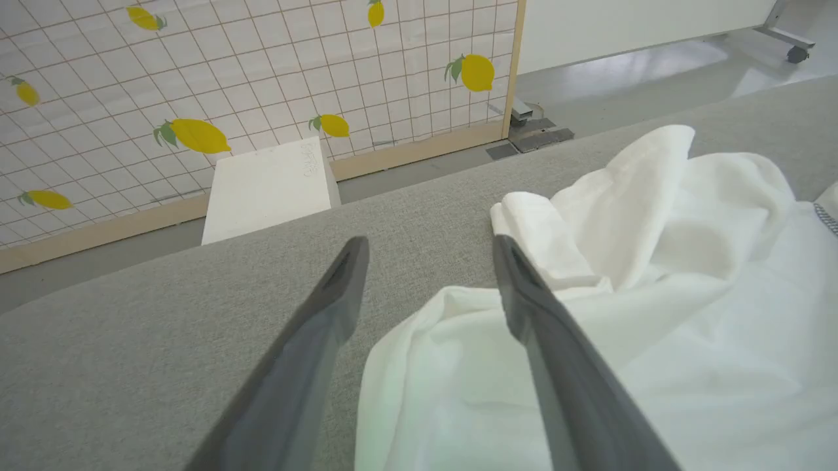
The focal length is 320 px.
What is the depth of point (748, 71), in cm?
106.8
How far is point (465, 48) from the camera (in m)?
0.66
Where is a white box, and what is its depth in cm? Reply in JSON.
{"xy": [268, 186], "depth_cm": 61.0}
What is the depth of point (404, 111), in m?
0.72
